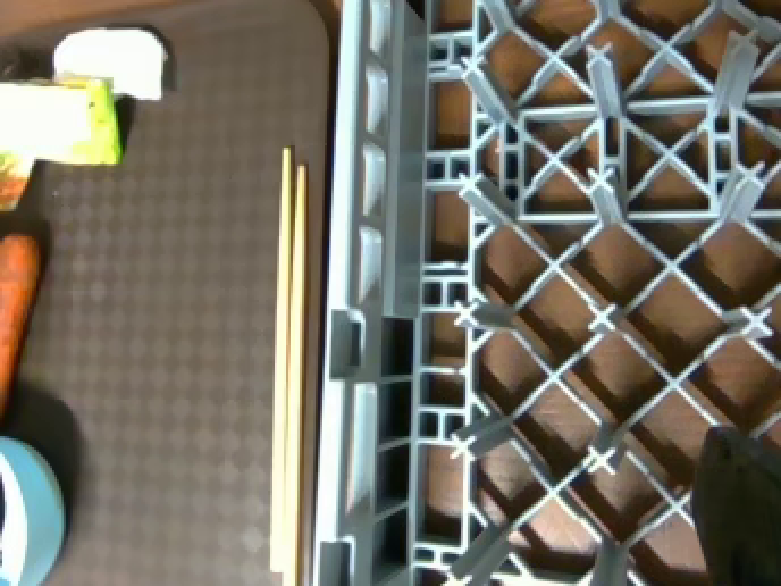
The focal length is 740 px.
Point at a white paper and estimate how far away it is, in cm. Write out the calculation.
Pixel: (107, 57)
Edges: (111, 28), (111, 85)
Apparent size = 85 - 28 = 57 px
Actual size ≈ 3.9 cm
Depth = focal length · actual size / apparent size = 740 · 3.9 / 57 = 50.6 cm
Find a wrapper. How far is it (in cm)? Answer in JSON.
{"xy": [23, 137], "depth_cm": 49.2}
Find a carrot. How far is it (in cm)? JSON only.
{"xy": [7, 323], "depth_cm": 48.9}
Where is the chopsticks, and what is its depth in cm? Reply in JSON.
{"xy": [282, 364], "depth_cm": 42.4}
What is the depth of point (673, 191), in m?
0.354
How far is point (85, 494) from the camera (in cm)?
46.5
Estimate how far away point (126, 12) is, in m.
0.518
